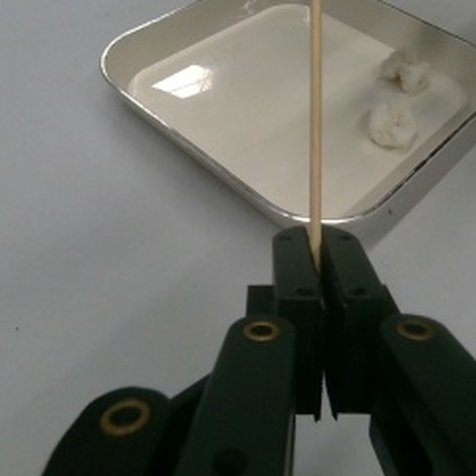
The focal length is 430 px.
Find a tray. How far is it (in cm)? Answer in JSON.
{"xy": [205, 70], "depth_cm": 22.2}
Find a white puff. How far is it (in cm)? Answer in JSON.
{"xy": [393, 125], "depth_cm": 19.1}
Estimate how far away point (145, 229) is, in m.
0.166
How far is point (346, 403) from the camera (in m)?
0.074
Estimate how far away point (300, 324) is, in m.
0.075
